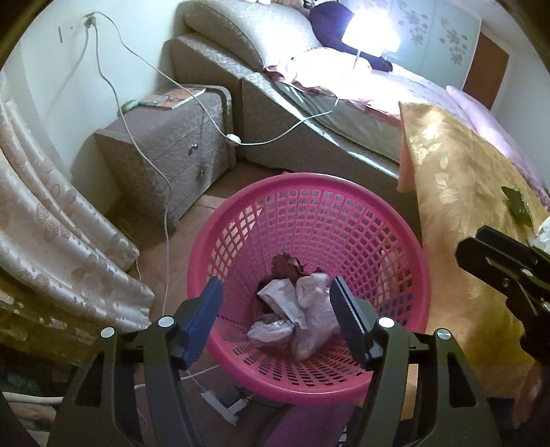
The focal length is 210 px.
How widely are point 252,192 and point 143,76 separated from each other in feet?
3.015

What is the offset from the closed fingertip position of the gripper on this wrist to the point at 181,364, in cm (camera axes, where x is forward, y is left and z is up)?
(-7.1, 3.3, -1.4)

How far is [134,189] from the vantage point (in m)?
0.687

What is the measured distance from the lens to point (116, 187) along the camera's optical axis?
758mm

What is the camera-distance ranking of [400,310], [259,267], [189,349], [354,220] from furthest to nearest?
[259,267], [354,220], [400,310], [189,349]

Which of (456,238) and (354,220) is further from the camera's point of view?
(354,220)

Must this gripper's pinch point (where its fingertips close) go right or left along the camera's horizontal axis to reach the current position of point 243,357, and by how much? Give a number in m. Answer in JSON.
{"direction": "left", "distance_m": 0.024}

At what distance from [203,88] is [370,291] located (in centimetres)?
88.2

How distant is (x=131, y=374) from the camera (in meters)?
0.054

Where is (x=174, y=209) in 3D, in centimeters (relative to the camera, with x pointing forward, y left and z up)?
(74.7, 38.3, 7.6)

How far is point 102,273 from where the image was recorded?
38.4 cm

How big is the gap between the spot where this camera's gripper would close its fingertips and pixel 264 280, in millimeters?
173

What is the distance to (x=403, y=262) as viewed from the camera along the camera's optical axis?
0.594ft

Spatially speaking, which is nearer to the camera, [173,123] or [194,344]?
[194,344]

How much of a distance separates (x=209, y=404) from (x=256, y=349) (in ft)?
1.727

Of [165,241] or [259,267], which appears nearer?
[259,267]

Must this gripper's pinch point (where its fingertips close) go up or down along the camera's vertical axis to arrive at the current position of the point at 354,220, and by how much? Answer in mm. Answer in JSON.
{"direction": "up", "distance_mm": 44}

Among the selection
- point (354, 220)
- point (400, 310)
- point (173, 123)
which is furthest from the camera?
point (173, 123)

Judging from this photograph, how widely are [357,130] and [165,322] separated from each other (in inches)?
32.20

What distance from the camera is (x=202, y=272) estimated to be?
0.527 feet

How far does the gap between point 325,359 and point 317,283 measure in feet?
0.310

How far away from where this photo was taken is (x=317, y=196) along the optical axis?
0.737ft

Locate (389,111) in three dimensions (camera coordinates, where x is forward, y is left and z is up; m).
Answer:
(0.600, -0.416, 0.426)

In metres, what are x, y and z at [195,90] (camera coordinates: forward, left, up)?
(0.669, 0.316, 0.549)

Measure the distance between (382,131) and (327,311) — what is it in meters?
0.694

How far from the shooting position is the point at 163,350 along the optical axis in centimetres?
5.6

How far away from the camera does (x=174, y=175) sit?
0.667m
